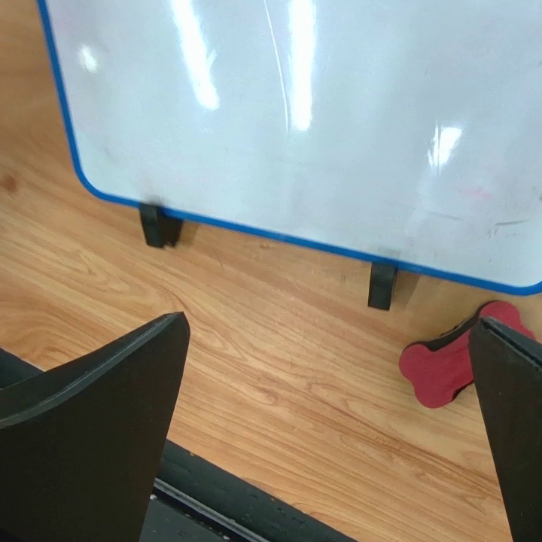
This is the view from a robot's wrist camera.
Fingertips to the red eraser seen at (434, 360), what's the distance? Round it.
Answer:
Distance from the claw tips to the red eraser seen at (434, 360) is estimated at 14 centimeters.
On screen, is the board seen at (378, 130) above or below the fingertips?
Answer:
The board seen at (378, 130) appears above the fingertips in the picture.
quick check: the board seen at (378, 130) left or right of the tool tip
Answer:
With respect to the fingers, the board seen at (378, 130) is located on the right.
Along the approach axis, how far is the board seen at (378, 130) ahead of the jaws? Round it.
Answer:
The along-axis distance from the fingertips to the board seen at (378, 130) works out to 11 centimeters.
